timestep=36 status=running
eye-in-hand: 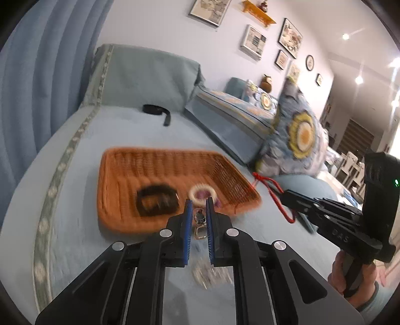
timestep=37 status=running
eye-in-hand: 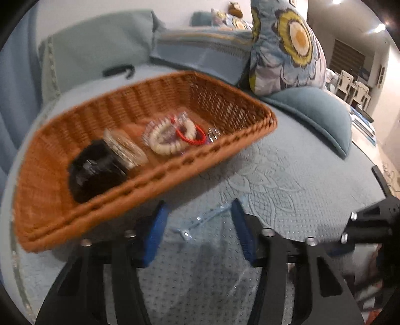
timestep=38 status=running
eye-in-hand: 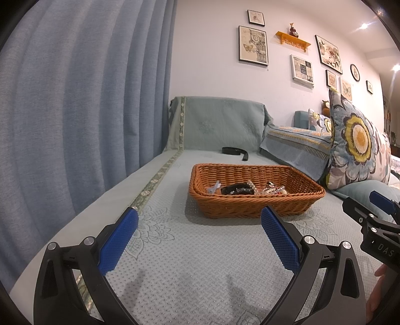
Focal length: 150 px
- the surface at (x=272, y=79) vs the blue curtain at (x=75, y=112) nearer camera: The blue curtain at (x=75, y=112)
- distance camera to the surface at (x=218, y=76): 1.250m
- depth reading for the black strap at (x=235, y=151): 1.075m
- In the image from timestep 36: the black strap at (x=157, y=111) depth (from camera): 0.907m
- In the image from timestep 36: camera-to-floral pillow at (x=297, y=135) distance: 0.451m
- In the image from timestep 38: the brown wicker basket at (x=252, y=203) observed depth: 0.249m
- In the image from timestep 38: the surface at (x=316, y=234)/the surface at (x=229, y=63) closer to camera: The surface at (x=316, y=234)
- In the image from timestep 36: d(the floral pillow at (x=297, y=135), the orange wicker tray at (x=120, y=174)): 0.546m
